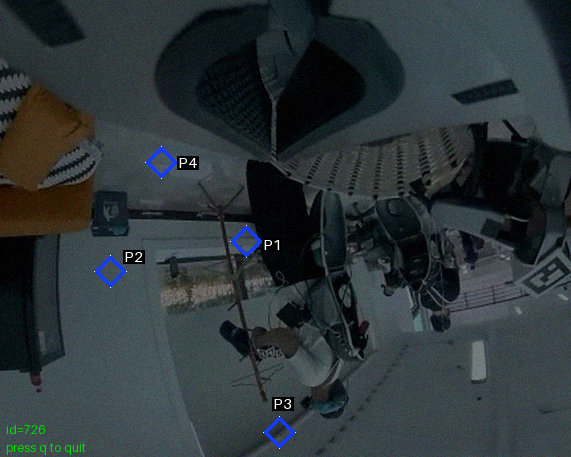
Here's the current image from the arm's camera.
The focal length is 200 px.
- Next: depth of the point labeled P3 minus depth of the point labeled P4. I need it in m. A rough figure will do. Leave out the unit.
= 0.5
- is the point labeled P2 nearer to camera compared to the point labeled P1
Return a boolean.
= true
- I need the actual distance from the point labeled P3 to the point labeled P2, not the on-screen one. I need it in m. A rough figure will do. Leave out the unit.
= 2.3
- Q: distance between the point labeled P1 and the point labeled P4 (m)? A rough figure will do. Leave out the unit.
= 1.1
